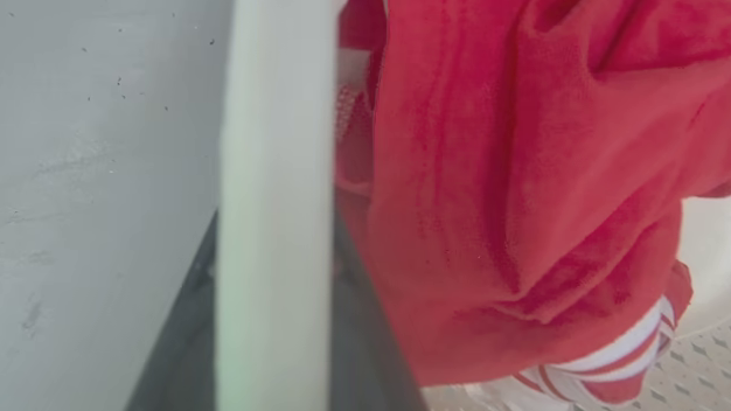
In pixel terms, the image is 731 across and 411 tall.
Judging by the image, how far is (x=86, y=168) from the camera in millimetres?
369

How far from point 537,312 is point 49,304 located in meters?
0.333

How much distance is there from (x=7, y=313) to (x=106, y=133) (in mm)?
138

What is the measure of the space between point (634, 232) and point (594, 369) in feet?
0.164

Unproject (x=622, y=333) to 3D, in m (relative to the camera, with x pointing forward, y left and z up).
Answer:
(0.183, -0.076, -0.038)

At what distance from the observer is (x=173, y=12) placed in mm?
381

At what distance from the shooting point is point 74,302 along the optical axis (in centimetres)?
37.6

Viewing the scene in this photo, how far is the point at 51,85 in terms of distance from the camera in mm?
364

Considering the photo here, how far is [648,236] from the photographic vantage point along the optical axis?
0.179 metres

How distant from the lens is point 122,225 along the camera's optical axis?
0.380 m

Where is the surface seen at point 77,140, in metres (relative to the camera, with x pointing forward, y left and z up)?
(0.367, 0.196, 0.044)

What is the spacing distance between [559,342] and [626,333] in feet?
0.075

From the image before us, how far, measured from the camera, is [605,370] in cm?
19.4

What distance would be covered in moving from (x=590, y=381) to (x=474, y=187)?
0.087m

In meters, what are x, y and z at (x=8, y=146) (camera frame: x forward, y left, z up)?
(0.353, 0.238, 0.039)

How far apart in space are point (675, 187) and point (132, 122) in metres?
0.327

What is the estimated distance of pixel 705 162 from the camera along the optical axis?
0.181m

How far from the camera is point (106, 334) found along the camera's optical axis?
1.271 feet
